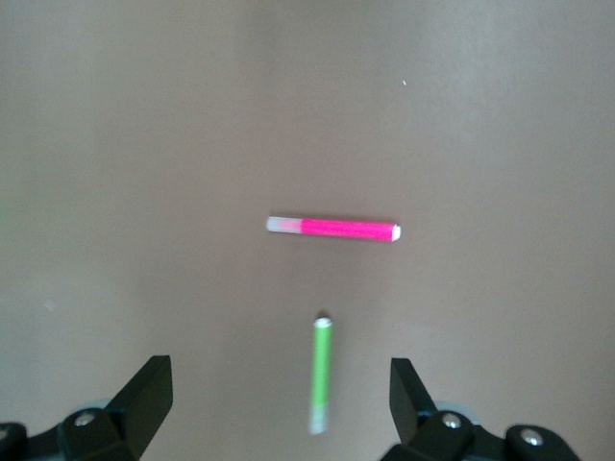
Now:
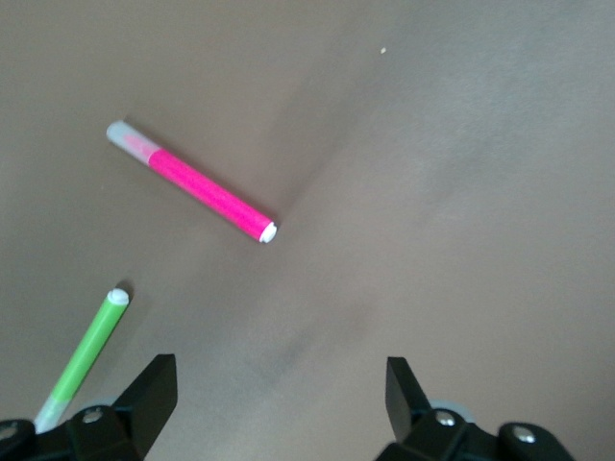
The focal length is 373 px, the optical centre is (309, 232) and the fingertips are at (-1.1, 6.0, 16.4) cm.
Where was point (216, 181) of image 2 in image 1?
[345, 219]
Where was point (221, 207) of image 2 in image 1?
[357, 233]
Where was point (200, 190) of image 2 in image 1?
[340, 230]
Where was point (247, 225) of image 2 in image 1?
[379, 235]
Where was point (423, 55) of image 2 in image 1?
[431, 70]
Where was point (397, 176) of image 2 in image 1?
[458, 151]
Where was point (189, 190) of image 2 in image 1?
[332, 234]
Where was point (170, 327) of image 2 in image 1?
[365, 326]
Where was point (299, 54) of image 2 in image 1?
[353, 116]
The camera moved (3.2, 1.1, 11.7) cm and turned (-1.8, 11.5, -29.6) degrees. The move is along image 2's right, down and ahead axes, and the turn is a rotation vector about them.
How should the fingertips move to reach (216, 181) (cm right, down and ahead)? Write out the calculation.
In image 1: (345, 219)
Lens distortion: small
Without the rotation = (345, 219) rotated by (1.8, -11.5, 29.6) degrees = (278, 208)
Shift in x = 278 - 216 = 62 px
Pixels from centre = 278 - 309 = -31 px
Depth = (focal length * move right - pixels from centre * move ahead) / shift = (373 * 3.2 - (-31) * 11.7) / 62 = (1193.6 - (-362.7)) / 62 = 1556.3 / 62 = 25.1 cm
Right of the camera = (x - centre x) * depth / focal length = (216 - 309) * 25.1 / 373 = -6.3 cm
Down from the camera = (y - centre y) * depth / focal length = (181 - 232) * 25.1 / 373 = -3.4 cm
Offset = (right, down, depth) - fingertips = (-6.3, -3.4, 25.1) - (-1.1, 6.0, 16.4) = (-5.2, -9.4, 8.7) cm
Would closing now pinch that exact spot? no
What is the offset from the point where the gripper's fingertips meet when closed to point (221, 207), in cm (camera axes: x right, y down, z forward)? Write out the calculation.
In image 1: (357, 233)
Lens distortion: small
Without the rotation = (357, 233) rotated by (1.8, -11.5, 29.6) degrees = (281, 226)
Shift in x = 281 - 221 = 60 px
Pixels from centre = 281 - 309 = -28 px
Depth = (focal length * move right - pixels from centre * move ahead) / shift = (373 * 3.2 - (-28) * 11.7) / 60 = (1193.6 - (-327.6)) / 60 = 1521.2 / 60 = 25.4 cm
Right of the camera = (x - centre x) * depth / focal length = (221 - 309) * 25.4 / 373 = -6.0 cm
Down from the camera = (y - centre y) * depth / focal length = (207 - 232) * 25.4 / 373 = -1.7 cm
Offset = (right, down, depth) - fingertips = (-6.0, -1.7, 25.4) - (-1.1, 6.0, 16.4) = (-4.9, -7.7, 9.0) cm
Would closing now pinch that exact spot? no
